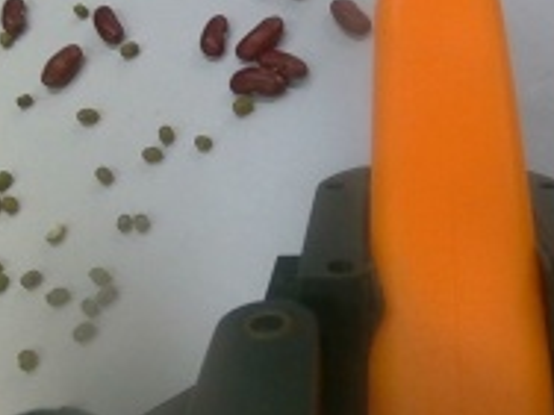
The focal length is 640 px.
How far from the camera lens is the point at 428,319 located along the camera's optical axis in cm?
7.6

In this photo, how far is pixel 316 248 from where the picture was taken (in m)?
0.084

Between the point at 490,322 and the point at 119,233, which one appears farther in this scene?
the point at 119,233

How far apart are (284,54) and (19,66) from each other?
91mm

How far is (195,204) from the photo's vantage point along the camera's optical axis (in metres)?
0.179

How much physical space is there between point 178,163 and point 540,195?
0.385ft

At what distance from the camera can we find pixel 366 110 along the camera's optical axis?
178mm

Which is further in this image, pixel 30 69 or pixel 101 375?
pixel 30 69

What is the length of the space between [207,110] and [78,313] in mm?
66

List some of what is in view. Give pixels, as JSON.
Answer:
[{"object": "brush", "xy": [458, 198]}]

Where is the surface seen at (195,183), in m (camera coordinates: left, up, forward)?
(0.021, 0.007, 0.182)

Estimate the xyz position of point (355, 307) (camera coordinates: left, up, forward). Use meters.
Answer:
(-0.010, -0.012, 0.077)

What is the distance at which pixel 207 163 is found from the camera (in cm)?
18.5

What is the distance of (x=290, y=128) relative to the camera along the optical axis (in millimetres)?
182

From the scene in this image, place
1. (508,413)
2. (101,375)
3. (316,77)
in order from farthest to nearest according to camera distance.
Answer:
1. (316,77)
2. (101,375)
3. (508,413)

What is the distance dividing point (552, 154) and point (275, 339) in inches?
4.57

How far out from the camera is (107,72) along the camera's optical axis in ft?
0.688

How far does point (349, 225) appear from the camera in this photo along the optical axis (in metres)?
0.089
